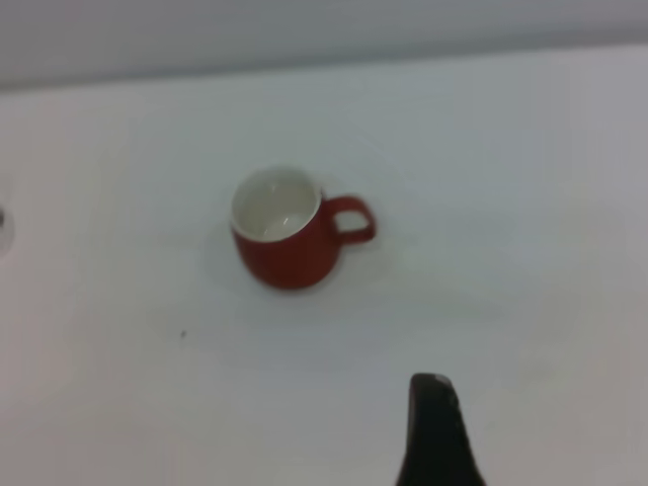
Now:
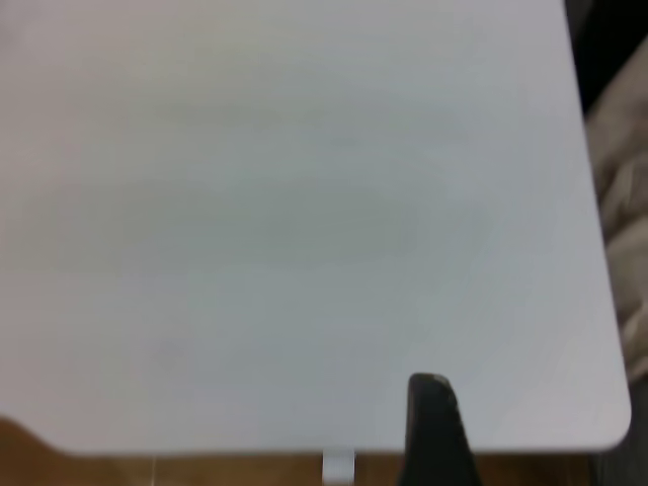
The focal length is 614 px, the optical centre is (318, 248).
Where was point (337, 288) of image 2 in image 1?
out of view
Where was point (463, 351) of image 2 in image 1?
out of view
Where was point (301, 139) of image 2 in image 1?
[515, 366]
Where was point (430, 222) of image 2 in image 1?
out of view
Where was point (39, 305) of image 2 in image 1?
out of view
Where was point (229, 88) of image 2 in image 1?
[435, 313]
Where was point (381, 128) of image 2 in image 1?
[605, 351]
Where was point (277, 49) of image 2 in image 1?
[482, 268]
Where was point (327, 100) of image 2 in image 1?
[540, 321]
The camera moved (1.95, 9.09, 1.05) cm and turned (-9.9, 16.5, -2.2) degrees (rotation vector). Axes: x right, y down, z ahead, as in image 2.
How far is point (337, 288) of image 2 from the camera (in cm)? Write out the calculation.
Same point in image 1: out of view, so can't triangulate
Depth ≈ 43.3 cm
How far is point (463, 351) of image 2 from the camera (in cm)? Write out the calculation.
Same point in image 1: out of view, so can't triangulate
Depth ≈ 42.5 cm
